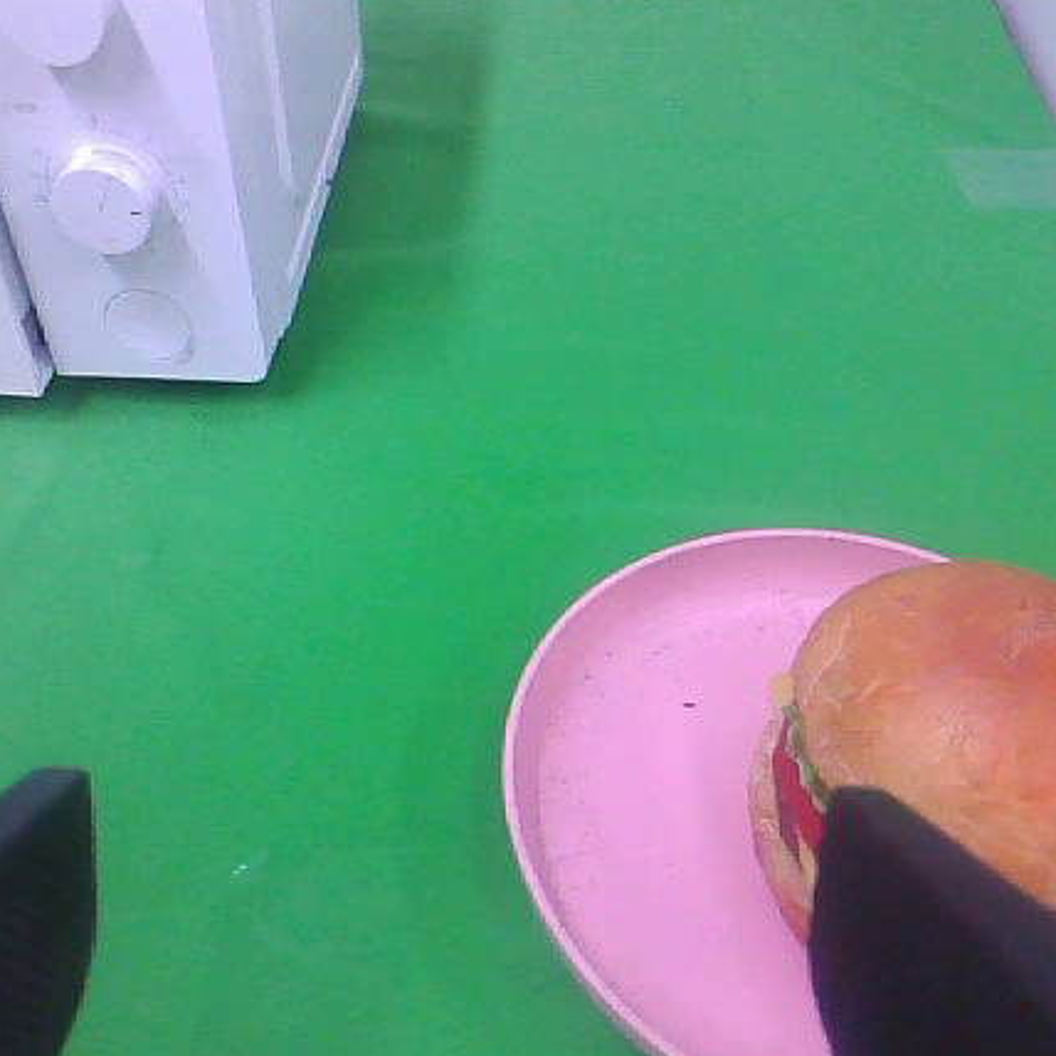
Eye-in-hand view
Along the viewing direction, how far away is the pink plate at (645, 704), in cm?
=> 42.0 cm
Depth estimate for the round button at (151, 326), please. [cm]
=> 50.6 cm
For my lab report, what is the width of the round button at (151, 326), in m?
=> 0.035 m
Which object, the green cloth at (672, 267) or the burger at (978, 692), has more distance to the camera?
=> the green cloth
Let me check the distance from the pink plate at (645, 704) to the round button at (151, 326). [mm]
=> 253 mm
